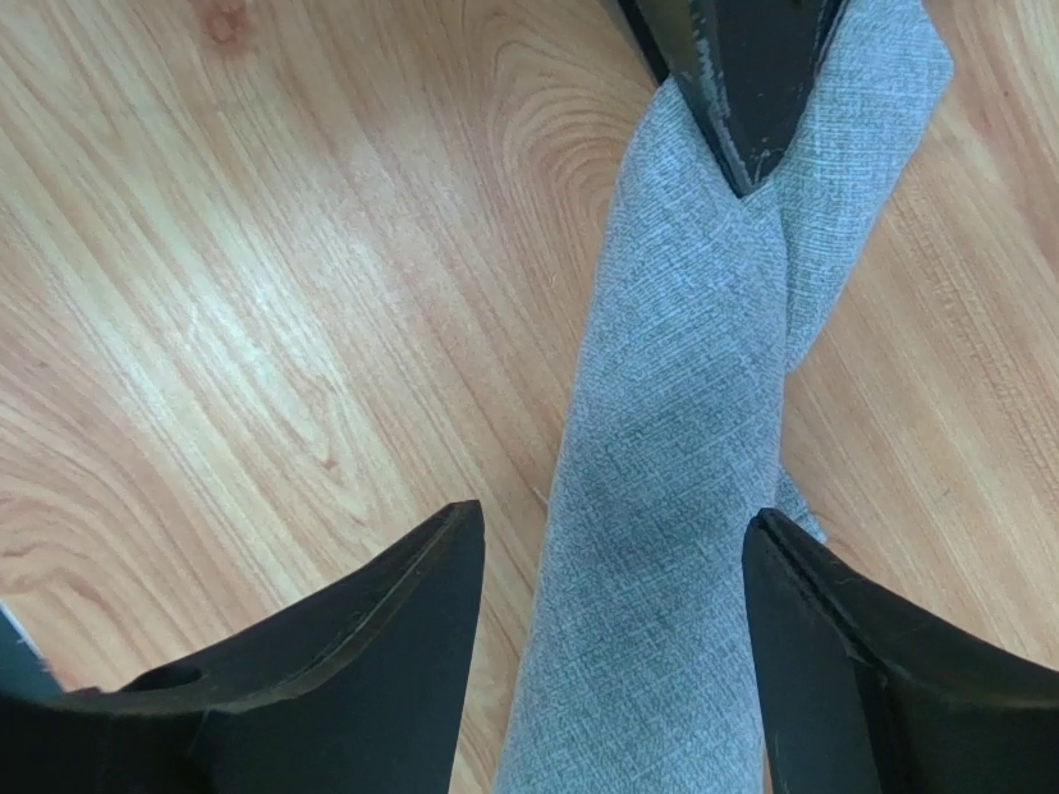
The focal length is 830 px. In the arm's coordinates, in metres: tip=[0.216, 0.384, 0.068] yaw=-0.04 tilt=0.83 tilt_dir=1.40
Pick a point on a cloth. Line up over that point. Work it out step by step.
Cloth: pixel (631, 770)
Going straight down, the gripper lands at: (609, 527)
Gap right in the image ≈ 0.004 m
Gap up in the image ≈ -0.044 m
Image right, in the arm's axes = (cos(yaw), sin(yaw)) = (cos(-0.04), sin(-0.04)) = (0.999, -0.040)
Image up, in the arm's axes = (-sin(yaw), cos(yaw)) = (0.040, 0.999)
Move = gap right × image right + gap up × image up = 0.004 × (0.999, -0.040) + (-0.044) × (0.040, 0.999) = (0.002, -0.044) m
New position = tip + move = (0.216, 0.384) + (0.002, -0.044) = (0.218, 0.340) m
Length of the move = √(0.002² + (-0.044)²) = 0.044 m
Lined up before moving (within 0.02 m)? 0.044 ≥ 0.02, so no
